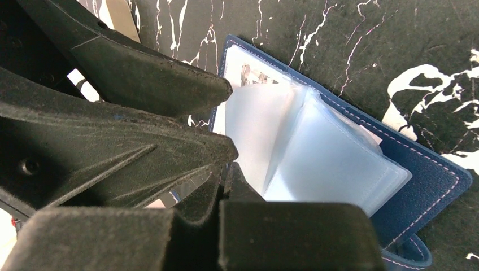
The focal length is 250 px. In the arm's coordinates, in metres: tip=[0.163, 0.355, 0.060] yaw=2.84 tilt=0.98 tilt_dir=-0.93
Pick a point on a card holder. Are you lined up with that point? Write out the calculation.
Card holder: pixel (441, 180)
Where the gripper would land if lowered straight down: (227, 166)
Gap right in the image ≈ 0.094 m
Gap up in the image ≈ 0.016 m (as if seen from straight overhead; perspective puts the point's pixel below the landing spot)
Image right, in the arm's axes = (cos(yaw), sin(yaw)) = (cos(2.84), sin(2.84)) = (-0.955, 0.297)
Image up, in the arm's axes = (-sin(yaw), cos(yaw)) = (-0.297, -0.955)
Move = gap right · image right + gap up · image up = 0.094 · (-0.955, 0.297) + 0.016 · (-0.297, -0.955) = (-0.095, 0.013) m
New position = tip + move = (0.163, 0.355) + (-0.095, 0.013) = (0.068, 0.368) m
Length of the move = √((-0.095)² + 0.013²) = 0.096 m
Lined up (within 0.02 m)? 0.096 ≥ 0.02, so no
